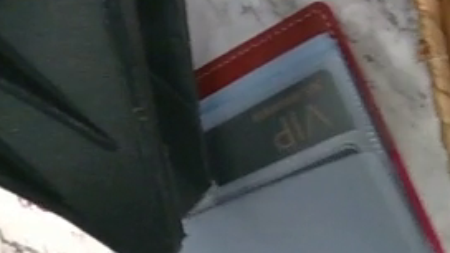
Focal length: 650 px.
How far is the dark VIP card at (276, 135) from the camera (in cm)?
22.8
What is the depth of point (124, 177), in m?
0.158
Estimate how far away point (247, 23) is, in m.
0.240
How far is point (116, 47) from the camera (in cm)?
14.2
